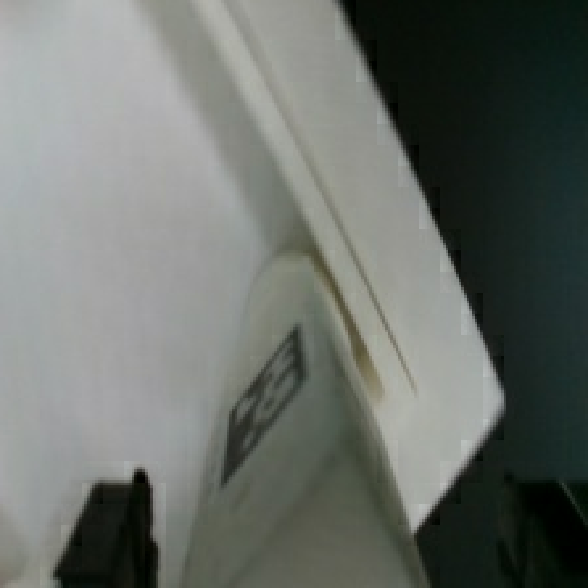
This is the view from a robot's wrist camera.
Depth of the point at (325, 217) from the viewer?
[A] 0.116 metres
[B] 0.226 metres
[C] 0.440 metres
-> A
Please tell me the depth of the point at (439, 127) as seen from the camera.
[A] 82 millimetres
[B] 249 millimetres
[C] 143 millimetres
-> C
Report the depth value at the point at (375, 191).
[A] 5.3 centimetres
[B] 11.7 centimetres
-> B
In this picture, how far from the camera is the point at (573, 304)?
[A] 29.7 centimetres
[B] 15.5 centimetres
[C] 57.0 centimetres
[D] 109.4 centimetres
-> B
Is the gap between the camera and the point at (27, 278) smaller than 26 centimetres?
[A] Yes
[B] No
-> A
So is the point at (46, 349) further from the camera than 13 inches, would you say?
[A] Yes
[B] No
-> B
